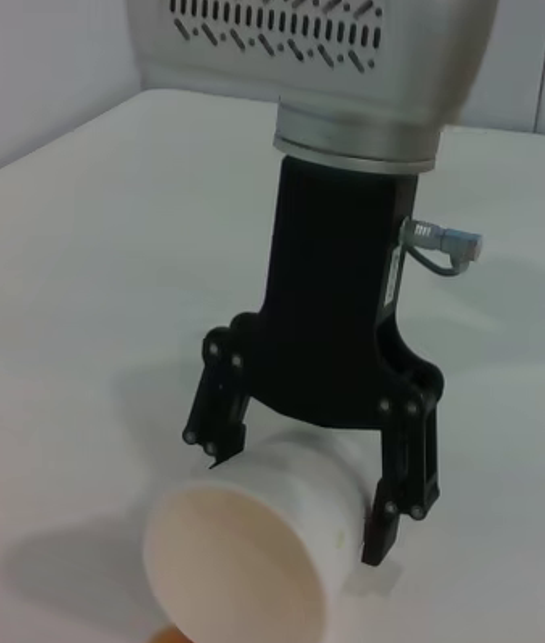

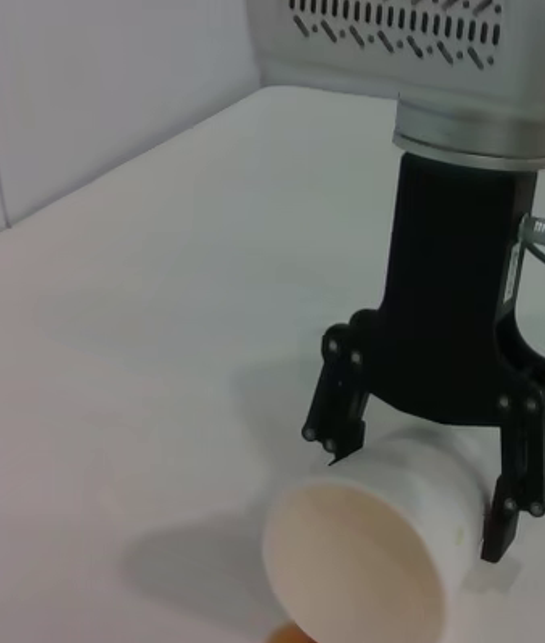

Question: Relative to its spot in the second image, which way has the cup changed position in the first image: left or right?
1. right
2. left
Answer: 2

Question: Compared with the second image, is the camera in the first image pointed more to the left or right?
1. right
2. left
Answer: 1

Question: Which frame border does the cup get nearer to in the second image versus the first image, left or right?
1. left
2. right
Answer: 2

